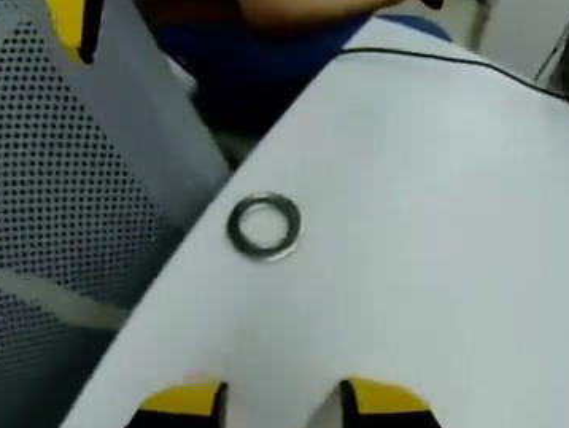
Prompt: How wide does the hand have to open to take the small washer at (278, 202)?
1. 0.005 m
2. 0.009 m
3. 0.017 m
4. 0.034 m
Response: 4. 0.034 m

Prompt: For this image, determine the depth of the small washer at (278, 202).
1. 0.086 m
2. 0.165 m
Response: 2. 0.165 m

